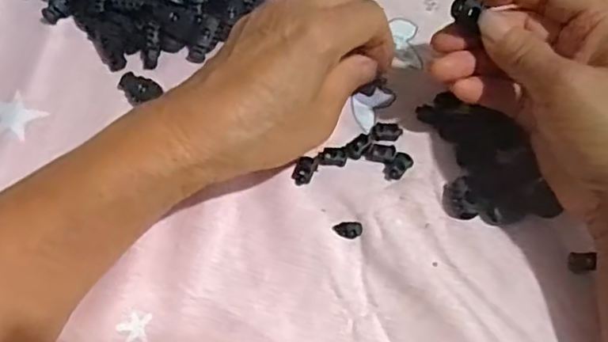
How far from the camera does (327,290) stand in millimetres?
312

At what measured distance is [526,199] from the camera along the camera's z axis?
0.32m

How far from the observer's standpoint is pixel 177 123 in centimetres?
27.8

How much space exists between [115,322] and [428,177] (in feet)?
0.60

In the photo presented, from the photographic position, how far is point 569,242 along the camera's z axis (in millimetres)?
318

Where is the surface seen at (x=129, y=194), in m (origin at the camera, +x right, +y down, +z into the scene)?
(-0.078, 0.010, 0.270)

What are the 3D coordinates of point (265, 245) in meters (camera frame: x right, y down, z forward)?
(-0.021, 0.040, 0.323)

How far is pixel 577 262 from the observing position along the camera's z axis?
0.31 metres

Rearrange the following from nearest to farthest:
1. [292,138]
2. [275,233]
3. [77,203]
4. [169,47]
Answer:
1. [77,203]
2. [292,138]
3. [275,233]
4. [169,47]

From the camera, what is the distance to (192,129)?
27.6 centimetres

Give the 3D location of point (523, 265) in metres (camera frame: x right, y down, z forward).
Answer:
(0.116, 0.050, 0.318)

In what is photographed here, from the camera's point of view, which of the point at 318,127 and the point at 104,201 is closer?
the point at 104,201

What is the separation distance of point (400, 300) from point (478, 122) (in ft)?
0.37

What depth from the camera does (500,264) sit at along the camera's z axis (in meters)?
0.32

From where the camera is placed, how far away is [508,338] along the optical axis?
29.9 cm

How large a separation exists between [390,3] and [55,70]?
0.702 ft

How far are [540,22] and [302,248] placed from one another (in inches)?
6.64

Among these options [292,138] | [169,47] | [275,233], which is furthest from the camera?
[169,47]

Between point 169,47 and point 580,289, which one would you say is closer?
point 580,289

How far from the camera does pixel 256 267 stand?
31.8 cm

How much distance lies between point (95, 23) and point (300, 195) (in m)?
0.17

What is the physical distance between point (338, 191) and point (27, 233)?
158mm

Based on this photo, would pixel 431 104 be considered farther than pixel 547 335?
Yes
